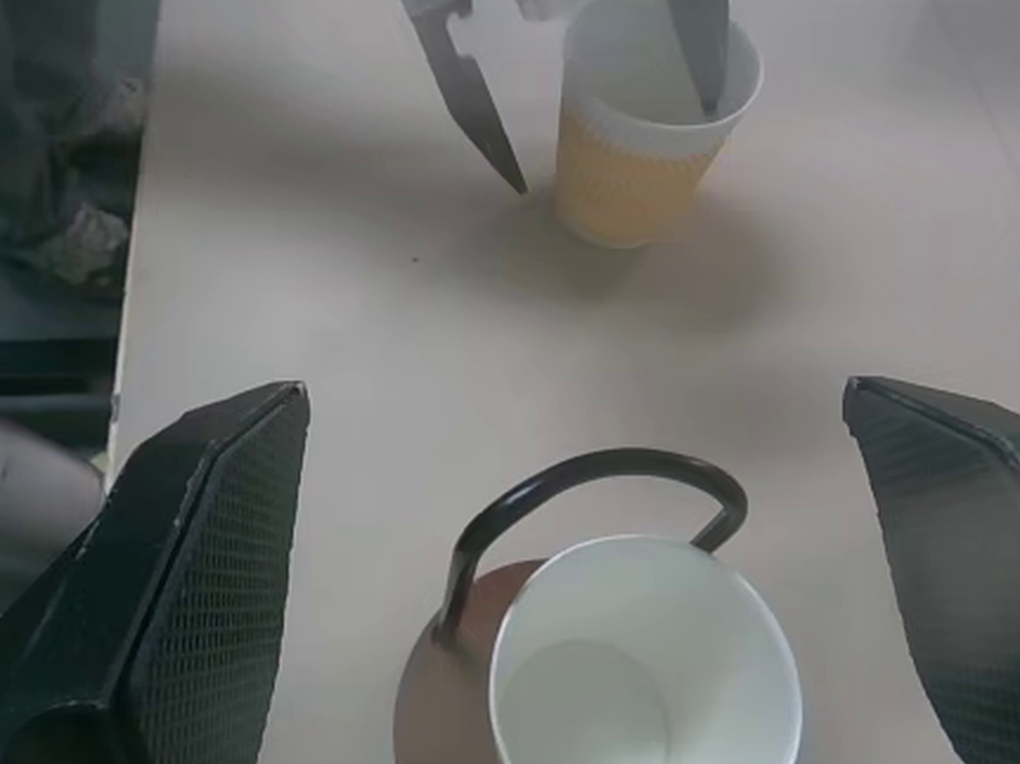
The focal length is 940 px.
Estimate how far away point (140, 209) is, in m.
0.383
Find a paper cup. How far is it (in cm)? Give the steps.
Position in the image: (640, 140)
Edge pixels: (563, 83), (711, 157)
Apparent size = sqrt((711 - 563)^2 + (157 - 83)^2) = 165 px
Actual size: about 5.9 cm
Distance from the camera = focal length * actual size / apparent size = 940 * 5.9 / 165 = 33.6 cm
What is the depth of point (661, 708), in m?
0.291
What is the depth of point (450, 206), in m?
0.391
